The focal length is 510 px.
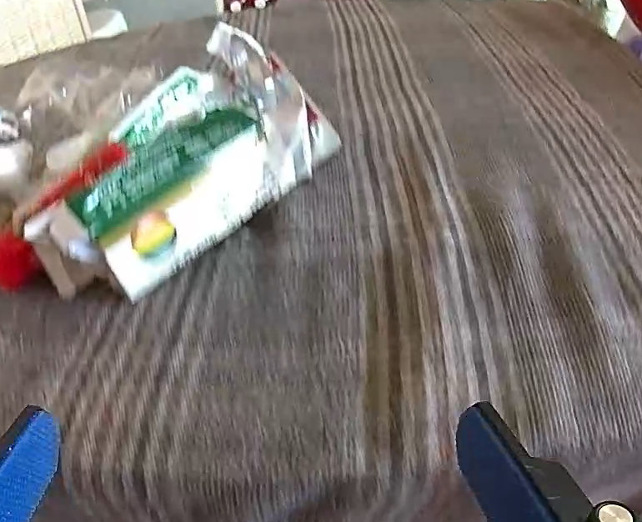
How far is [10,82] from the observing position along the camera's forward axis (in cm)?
48.1

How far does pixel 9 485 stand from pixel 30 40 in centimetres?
108.1

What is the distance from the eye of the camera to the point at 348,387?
0.585 feet

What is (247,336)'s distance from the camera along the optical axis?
0.198 metres

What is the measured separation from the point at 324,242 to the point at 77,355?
0.120 metres

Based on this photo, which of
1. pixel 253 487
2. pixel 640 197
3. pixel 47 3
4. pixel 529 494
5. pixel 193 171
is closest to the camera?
pixel 529 494

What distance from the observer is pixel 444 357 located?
0.184m

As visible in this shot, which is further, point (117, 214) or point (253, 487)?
point (117, 214)

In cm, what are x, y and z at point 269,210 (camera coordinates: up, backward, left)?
(2.5, -25.6, 2.5)

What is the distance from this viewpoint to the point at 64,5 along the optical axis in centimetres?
95.8

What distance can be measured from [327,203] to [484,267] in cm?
8.5

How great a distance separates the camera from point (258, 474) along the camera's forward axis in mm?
158

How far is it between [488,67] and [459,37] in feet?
0.237

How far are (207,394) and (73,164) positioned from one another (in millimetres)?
163

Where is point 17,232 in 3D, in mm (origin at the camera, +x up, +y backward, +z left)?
(14, -212, 142)

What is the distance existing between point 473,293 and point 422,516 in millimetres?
90

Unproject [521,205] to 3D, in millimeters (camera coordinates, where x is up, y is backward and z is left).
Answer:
(28, -244, -101)

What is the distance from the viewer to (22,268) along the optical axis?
0.705 ft

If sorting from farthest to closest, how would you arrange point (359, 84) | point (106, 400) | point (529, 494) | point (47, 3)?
1. point (47, 3)
2. point (359, 84)
3. point (106, 400)
4. point (529, 494)

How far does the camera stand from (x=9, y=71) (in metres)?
0.518

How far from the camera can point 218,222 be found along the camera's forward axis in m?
0.222

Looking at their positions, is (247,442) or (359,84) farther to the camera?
(359,84)

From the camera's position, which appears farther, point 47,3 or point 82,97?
point 47,3
